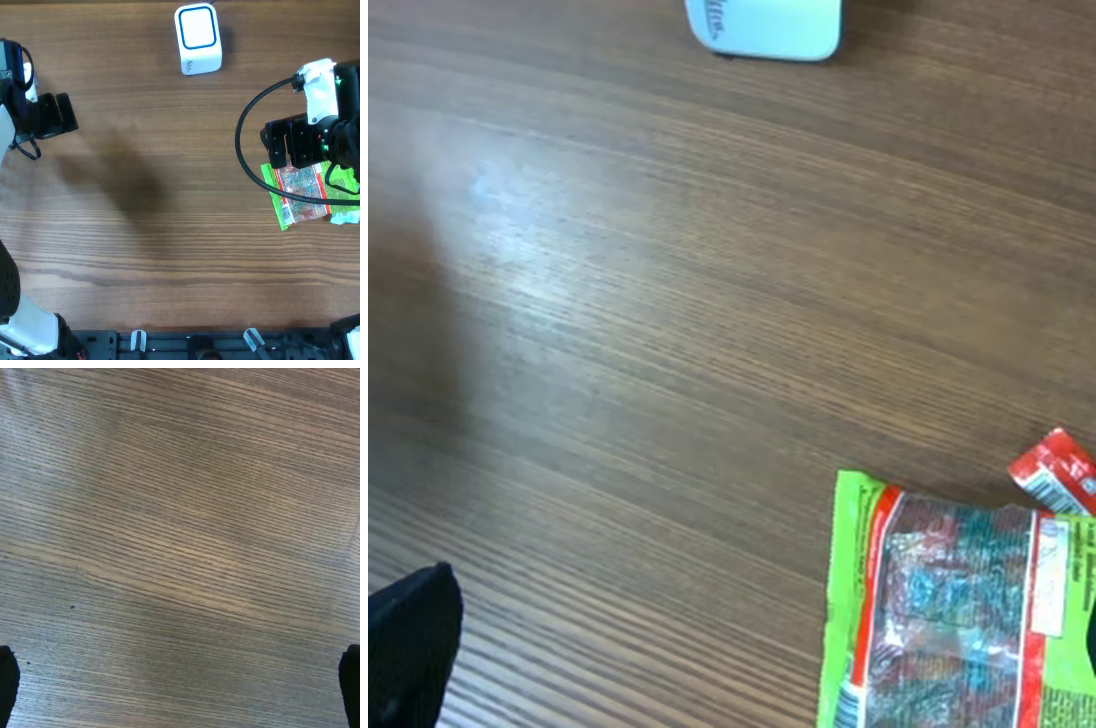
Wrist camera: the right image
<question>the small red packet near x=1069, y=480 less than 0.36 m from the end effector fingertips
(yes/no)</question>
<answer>yes</answer>
